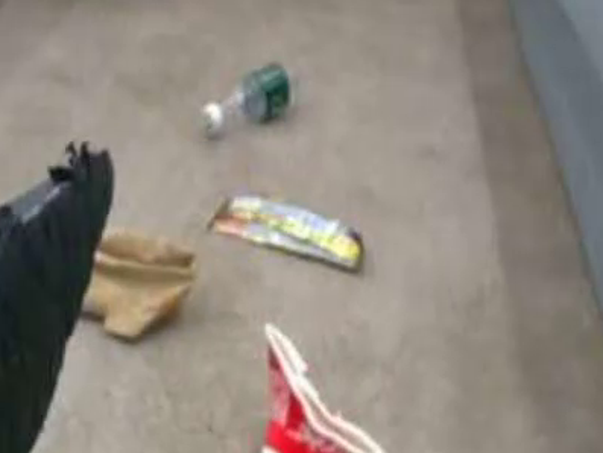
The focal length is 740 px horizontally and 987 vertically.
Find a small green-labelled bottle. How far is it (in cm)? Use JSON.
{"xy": [246, 99], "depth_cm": 117.3}
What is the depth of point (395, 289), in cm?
90.3
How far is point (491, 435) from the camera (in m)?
0.735
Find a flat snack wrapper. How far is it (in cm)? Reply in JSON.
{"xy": [289, 227], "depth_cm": 96.0}
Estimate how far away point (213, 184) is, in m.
1.048
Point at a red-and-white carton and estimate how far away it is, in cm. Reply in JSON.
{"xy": [321, 452], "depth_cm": 65.5}
